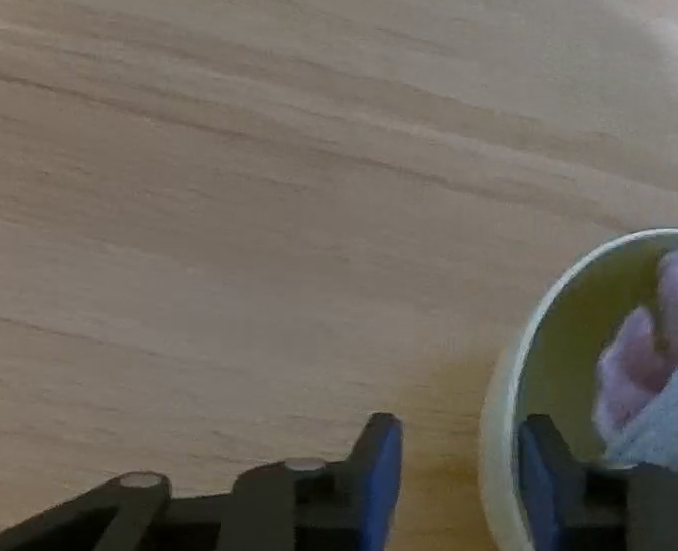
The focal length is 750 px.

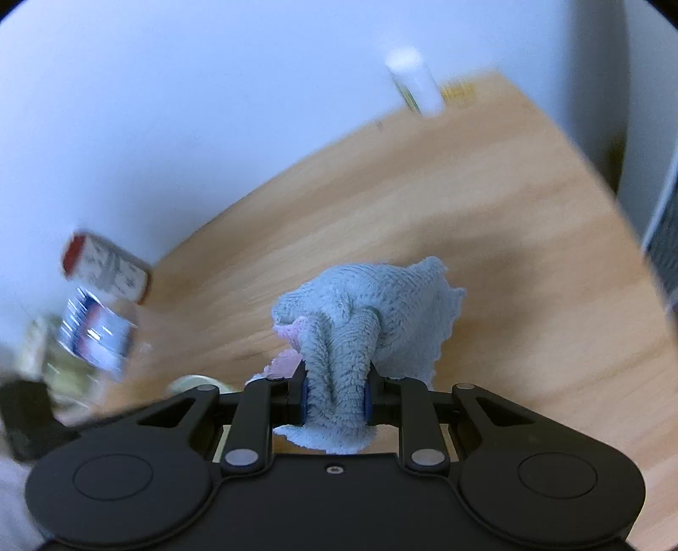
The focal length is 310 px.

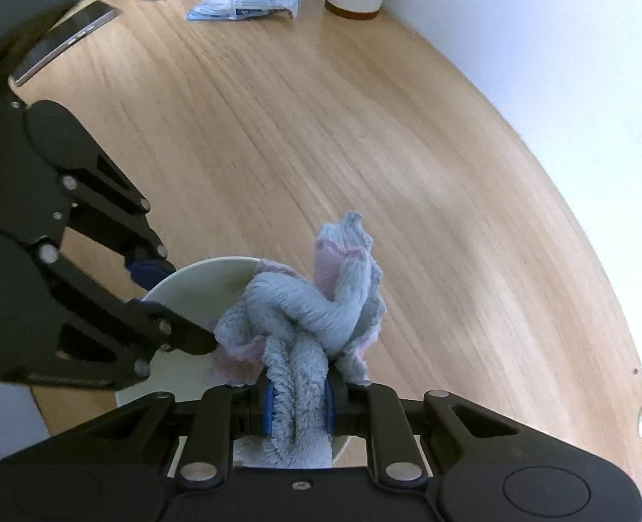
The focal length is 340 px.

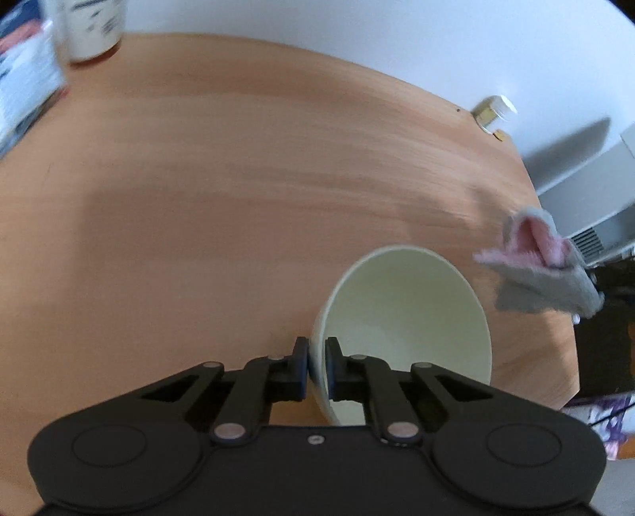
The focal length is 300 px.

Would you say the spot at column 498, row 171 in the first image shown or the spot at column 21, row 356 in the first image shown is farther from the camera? the spot at column 498, row 171 in the first image shown
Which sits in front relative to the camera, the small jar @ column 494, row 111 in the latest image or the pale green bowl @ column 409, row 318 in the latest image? the pale green bowl
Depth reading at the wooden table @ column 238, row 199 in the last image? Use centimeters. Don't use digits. twenty centimetres
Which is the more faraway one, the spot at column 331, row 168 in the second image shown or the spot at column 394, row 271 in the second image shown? the spot at column 331, row 168 in the second image shown
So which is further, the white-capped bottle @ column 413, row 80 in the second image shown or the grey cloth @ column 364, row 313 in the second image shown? the white-capped bottle
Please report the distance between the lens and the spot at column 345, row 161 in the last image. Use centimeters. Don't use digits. twenty-five centimetres
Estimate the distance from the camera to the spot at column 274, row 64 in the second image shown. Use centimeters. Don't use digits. twenty-seven centimetres
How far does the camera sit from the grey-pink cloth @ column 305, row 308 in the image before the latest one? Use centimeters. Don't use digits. twelve centimetres
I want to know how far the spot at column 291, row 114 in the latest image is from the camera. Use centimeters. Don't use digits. twenty-five centimetres
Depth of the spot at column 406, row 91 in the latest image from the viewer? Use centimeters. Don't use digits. thirty-five centimetres
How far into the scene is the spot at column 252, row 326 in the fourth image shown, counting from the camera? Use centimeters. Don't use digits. eighteen centimetres
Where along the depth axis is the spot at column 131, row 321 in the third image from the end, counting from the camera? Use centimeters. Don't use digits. forty-eight centimetres
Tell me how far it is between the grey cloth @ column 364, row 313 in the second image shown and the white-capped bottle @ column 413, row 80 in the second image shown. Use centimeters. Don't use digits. twenty-six centimetres
